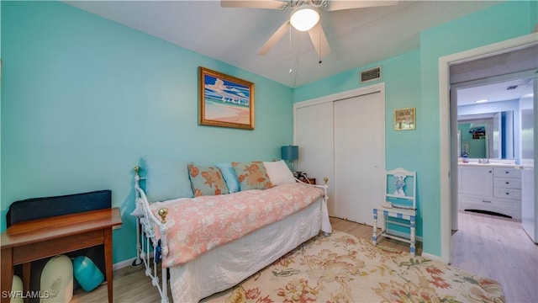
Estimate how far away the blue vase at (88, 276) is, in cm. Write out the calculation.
Opposite edges: (73, 258), (97, 287)
Actual span ~ 31.9 cm
Apparent span = sqrt((97 - 73)**2 + (287 - 258)**2) = 38 px
Focal length ~ 190 px
Depth = focal length * actual span / apparent span = 190 * 31.9 / 38 = 159.5 cm
